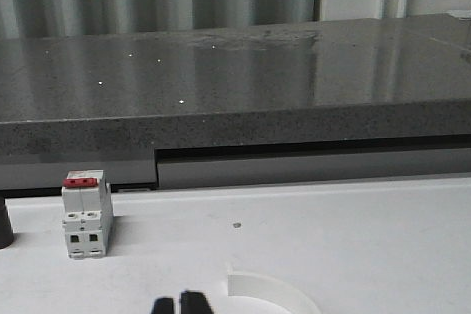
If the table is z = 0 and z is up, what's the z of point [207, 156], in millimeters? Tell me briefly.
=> Its height is 36 millimeters.
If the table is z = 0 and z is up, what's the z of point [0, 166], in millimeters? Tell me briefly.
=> Its height is 43 millimeters.
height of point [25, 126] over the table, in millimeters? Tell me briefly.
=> Its height is 96 millimeters.
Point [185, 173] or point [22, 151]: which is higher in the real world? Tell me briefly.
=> Point [22, 151] is higher.
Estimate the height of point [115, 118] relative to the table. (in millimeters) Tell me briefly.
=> Its height is 98 millimeters.
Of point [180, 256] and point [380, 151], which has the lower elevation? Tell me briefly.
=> It's point [180, 256].
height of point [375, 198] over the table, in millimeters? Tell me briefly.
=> It's 0 millimeters up.
